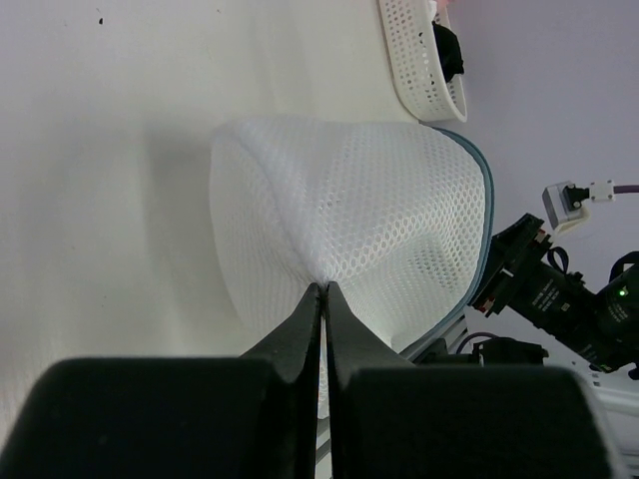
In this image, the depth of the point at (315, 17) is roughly 46 centimeters.
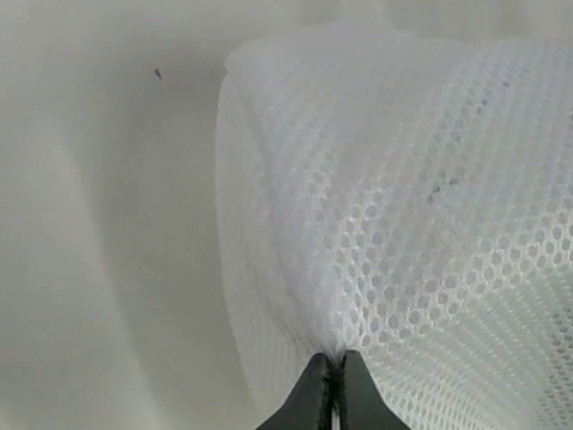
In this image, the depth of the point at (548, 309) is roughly 16 centimeters.
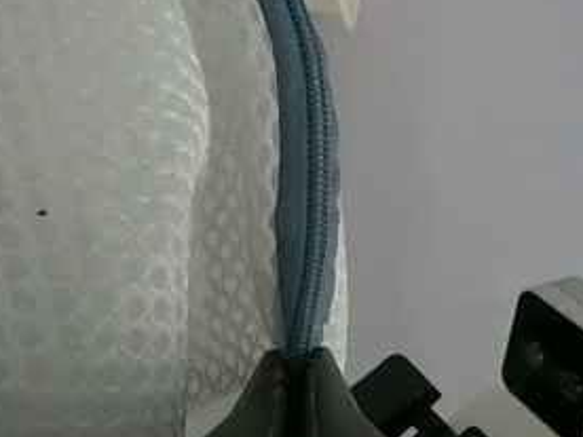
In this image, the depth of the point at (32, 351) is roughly 12 centimeters.
